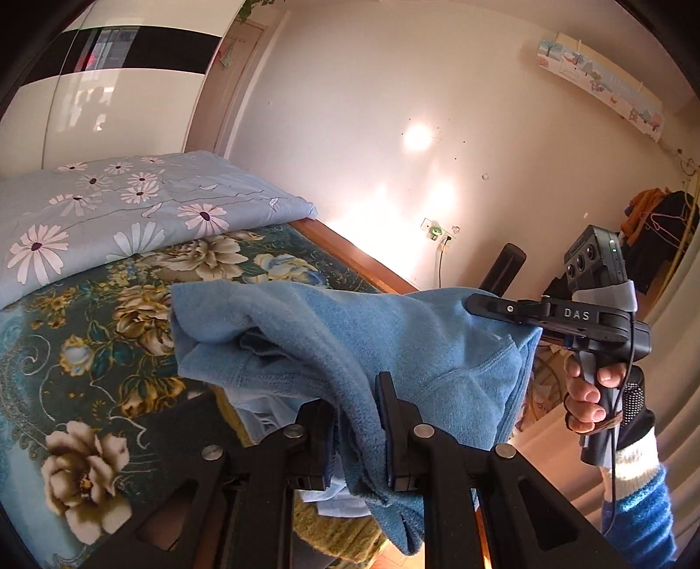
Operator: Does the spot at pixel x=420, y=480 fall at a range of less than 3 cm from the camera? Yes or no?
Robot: no
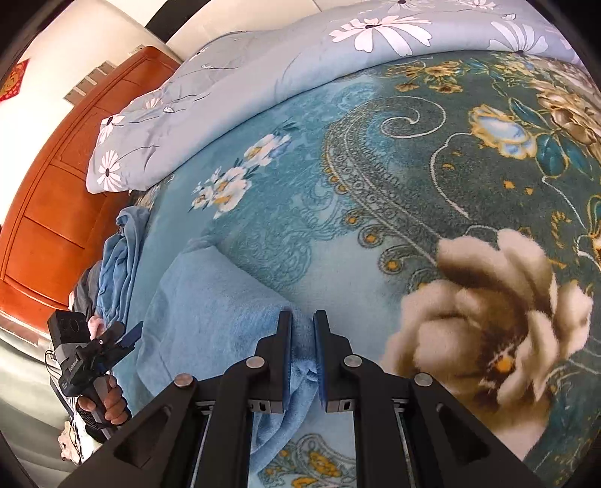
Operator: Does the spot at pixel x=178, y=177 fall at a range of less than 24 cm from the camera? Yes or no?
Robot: no
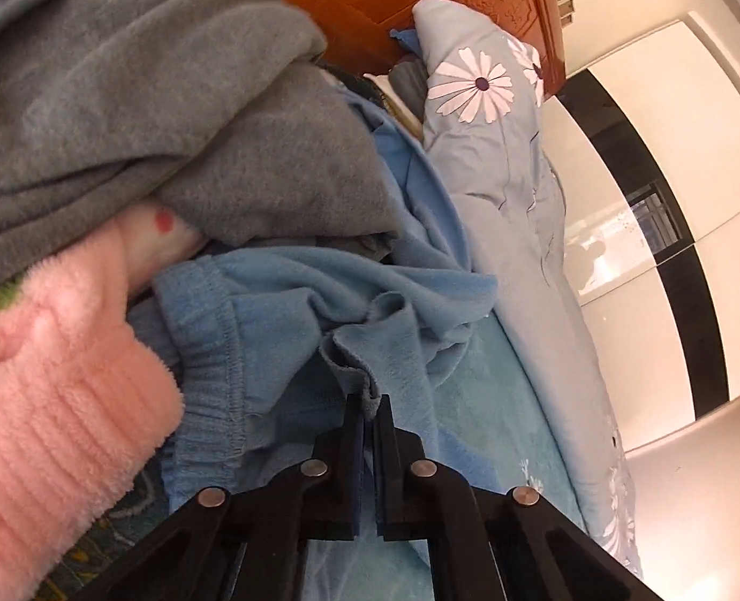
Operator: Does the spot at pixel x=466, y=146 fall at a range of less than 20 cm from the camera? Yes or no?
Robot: no
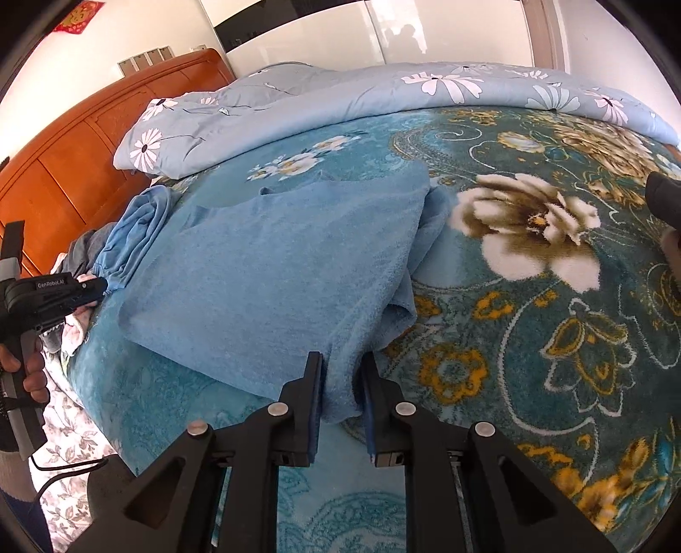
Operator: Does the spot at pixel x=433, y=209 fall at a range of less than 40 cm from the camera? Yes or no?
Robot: yes
